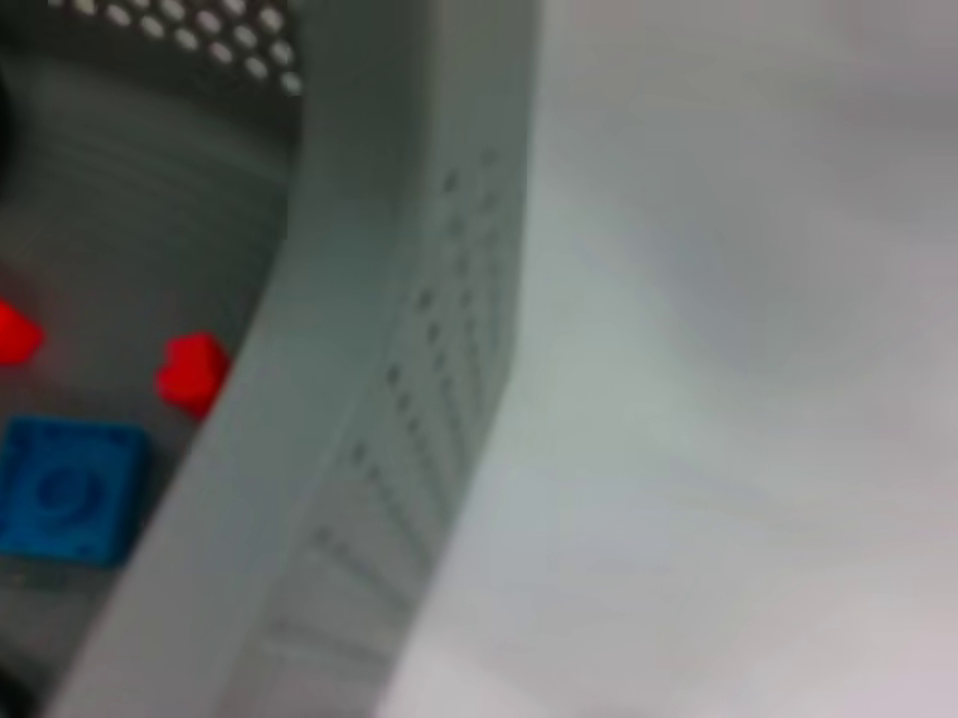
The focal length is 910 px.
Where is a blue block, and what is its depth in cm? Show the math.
Location: (68, 491)
Endpoints: (62, 561), (80, 421)
Size in pixels = √((80 - 62)² + (561 - 421)²) = 141 px
Physical size ≈ 3.3 cm
Depth = focal length · physical size / size in pixels = 910 · 3.3 / 141 = 21.3 cm
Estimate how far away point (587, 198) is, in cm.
25.3
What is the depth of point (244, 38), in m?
0.216
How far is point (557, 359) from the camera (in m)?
0.237
